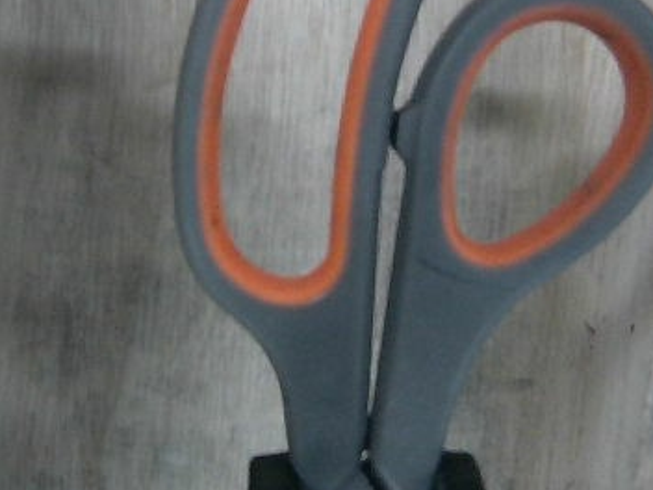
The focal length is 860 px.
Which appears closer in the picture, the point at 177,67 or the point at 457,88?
the point at 457,88

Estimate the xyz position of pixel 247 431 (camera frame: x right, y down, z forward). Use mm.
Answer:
(-20, 47, 220)

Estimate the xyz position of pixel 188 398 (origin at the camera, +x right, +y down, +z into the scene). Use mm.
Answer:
(-35, 38, 219)

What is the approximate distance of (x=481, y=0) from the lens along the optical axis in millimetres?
129

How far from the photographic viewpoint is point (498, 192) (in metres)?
0.211

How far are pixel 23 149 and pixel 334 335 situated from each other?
0.359ft

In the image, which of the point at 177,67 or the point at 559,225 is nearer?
the point at 559,225

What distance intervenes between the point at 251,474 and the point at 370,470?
0.021 meters

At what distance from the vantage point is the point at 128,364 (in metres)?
0.217

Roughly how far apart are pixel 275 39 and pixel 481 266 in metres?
0.092

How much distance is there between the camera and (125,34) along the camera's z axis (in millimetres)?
203

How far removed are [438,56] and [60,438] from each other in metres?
0.146

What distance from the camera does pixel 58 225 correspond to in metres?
0.211

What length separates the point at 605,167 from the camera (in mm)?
139

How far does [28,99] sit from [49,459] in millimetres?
91

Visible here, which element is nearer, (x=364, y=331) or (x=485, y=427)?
(x=364, y=331)

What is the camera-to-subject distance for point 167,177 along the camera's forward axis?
20.9 centimetres

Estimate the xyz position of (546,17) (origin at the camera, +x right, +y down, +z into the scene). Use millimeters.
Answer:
(33, -35, 130)

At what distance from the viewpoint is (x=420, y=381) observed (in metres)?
0.142

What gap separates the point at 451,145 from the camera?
13.3 cm
